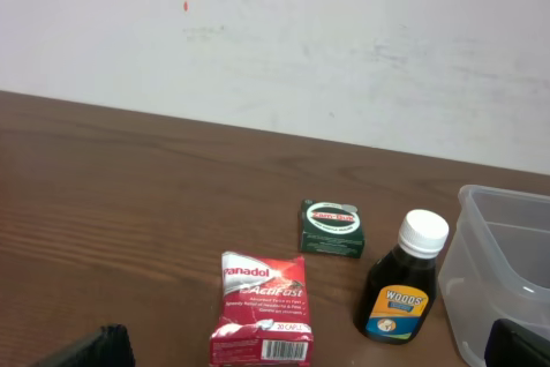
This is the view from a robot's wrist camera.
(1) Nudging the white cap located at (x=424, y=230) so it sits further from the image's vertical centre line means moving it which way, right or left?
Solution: Right
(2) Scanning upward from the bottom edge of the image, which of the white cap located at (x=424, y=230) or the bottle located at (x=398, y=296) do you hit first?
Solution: The bottle
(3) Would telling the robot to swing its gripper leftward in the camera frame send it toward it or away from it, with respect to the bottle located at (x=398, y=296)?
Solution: Away from it
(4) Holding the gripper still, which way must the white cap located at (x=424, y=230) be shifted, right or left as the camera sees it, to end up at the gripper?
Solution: Left
